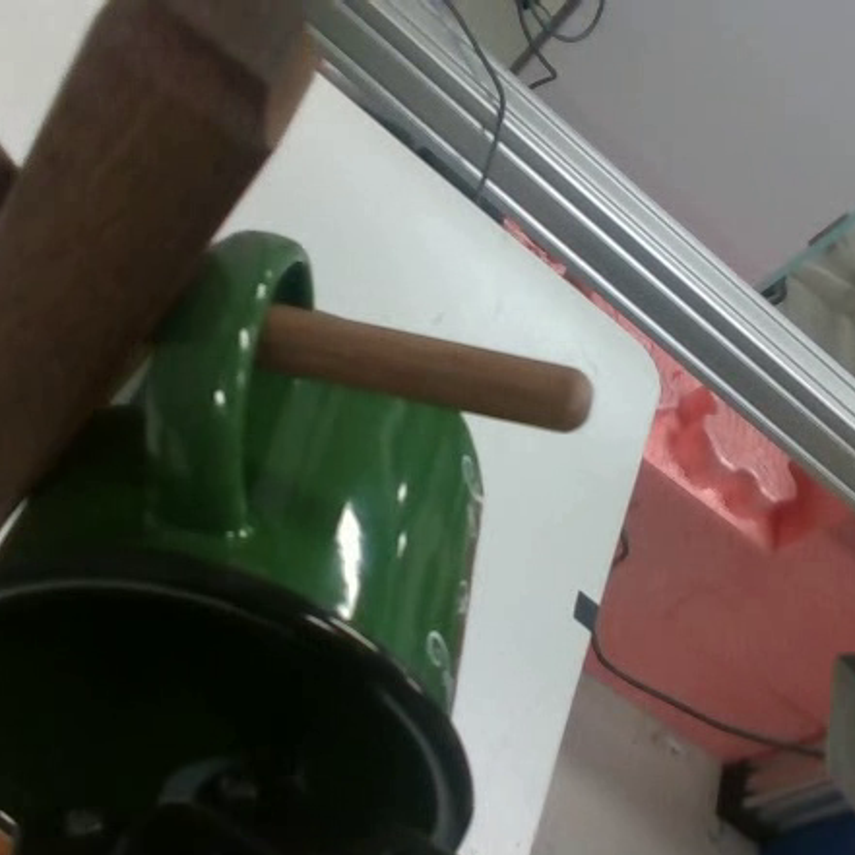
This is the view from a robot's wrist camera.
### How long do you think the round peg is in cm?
4.6 cm

